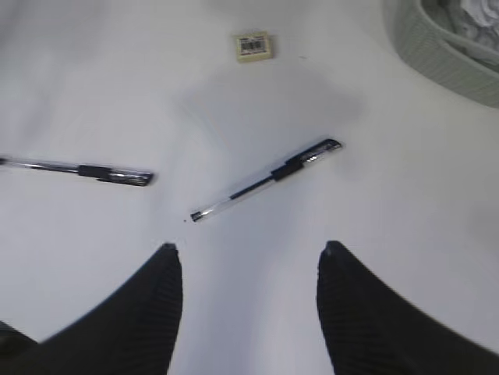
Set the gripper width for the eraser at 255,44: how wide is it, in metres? 0.034 m
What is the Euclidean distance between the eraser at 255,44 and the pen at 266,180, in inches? 5.0 in
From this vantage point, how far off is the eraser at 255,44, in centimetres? 35.5 cm
